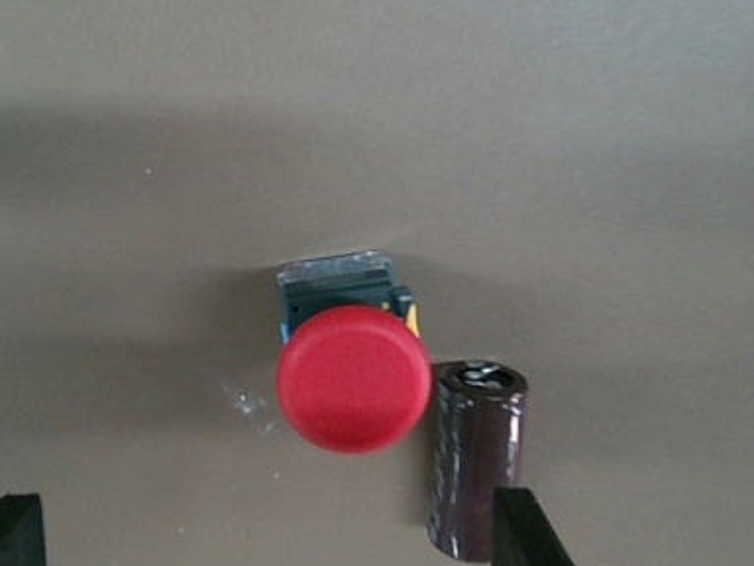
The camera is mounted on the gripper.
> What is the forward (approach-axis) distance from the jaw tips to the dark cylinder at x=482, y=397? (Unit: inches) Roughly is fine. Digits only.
3
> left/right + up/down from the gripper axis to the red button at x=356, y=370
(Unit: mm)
right by 19, up by 25
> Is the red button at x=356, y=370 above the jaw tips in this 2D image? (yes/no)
yes
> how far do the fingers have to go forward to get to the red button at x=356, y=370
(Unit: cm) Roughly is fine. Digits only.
2
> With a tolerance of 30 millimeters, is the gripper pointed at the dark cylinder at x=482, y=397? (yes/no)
no
